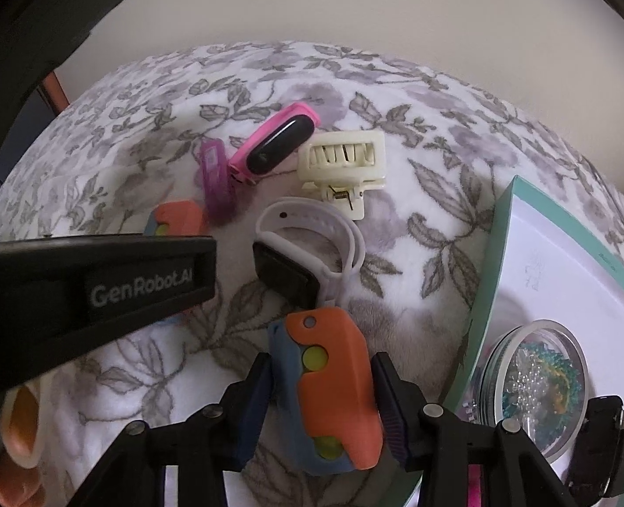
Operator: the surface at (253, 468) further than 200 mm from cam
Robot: nope
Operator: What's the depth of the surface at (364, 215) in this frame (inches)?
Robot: I'd say 6.1 in.
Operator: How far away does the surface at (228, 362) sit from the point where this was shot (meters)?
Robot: Approximately 0.121 m.
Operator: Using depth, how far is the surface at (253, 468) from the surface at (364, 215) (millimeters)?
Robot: That's roughly 147 mm.
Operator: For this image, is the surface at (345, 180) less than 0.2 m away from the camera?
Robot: yep
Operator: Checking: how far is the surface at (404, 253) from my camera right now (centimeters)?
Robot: The depth is 14.5 cm.
